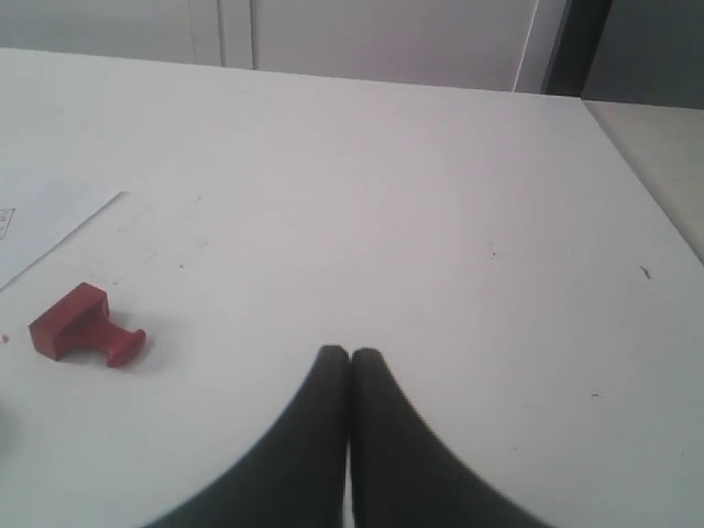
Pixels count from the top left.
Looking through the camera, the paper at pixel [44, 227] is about 42.6 centimetres away.
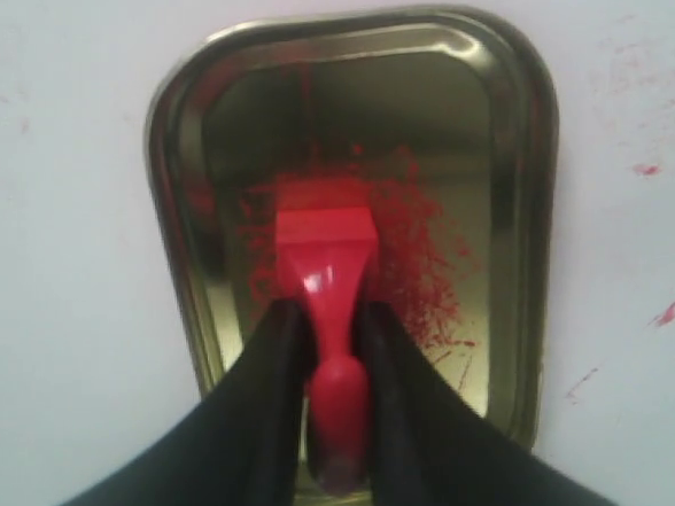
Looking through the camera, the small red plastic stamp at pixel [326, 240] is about 11.4 centimetres away.
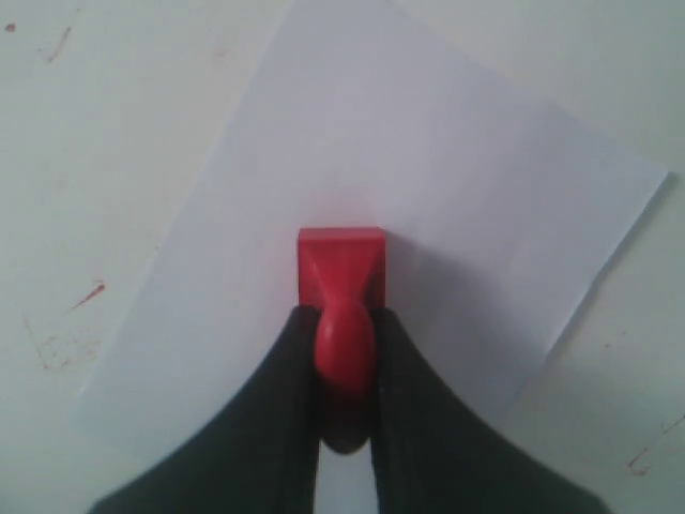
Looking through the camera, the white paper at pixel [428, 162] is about 13.0 centimetres away.
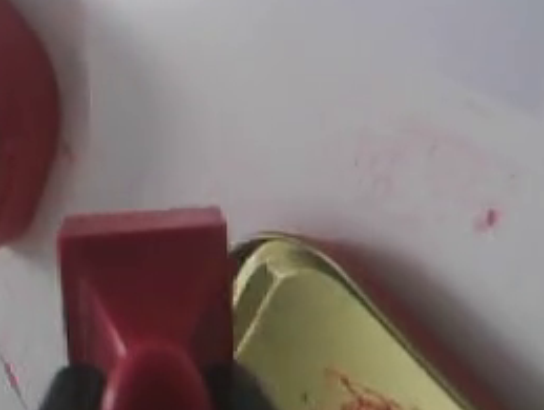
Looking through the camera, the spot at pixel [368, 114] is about 20.9 centimetres away.
